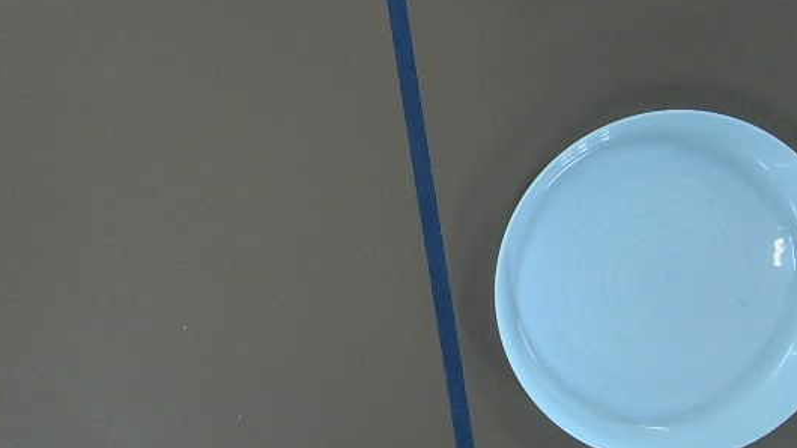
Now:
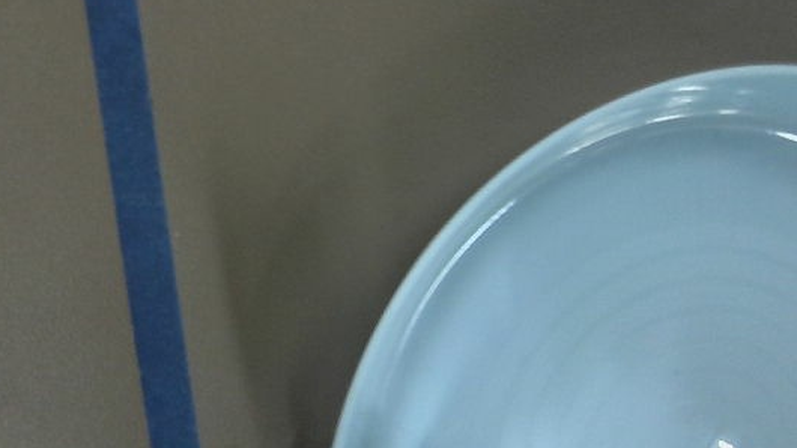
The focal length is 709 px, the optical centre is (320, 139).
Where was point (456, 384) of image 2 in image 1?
[551, 245]
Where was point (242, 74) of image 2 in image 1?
[458, 123]
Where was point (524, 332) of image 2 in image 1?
[579, 224]
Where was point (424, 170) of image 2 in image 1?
[534, 158]
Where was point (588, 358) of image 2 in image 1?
[608, 235]
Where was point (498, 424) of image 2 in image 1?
[570, 262]
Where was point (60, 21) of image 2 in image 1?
[389, 106]
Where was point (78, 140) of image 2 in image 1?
[397, 151]
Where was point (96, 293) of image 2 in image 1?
[405, 210]
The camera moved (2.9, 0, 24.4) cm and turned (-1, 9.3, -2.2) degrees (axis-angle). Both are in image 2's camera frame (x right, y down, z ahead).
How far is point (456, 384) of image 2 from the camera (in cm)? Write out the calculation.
Match in image 1: (551, 245)
Lens distortion: small
Without the rotation = (551, 245) rotated by (1, -9.3, 2.2) degrees = (425, 235)
Shift in y = 235 - 384 = -149 px
Pixels from centre = 235 - 139 = 96 px
Depth = (focal length * move down - pixels from centre * move ahead) / shift = (709 * 0 - 96 * 24.4) / (-149) = (0 - 2342.4) / (-149) = -2342.4 / (-149) = 15.7 cm
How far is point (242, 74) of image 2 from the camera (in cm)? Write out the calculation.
Match in image 1: (458, 123)
Lens distortion: small
Without the rotation = (458, 123) rotated by (1, -9.3, 2.2) degrees = (342, 114)
Shift in x = 342 - 242 = 100 px
Pixels from centre = 342 - 320 = 22 px
Depth = (focal length * move right - pixels from centre * move ahead) / shift = (709 * 2.9 - 22 * 24.4) / 100 = (2056.1 - 536.8) / 100 = 1519.3 / 100 = 15.2 cm
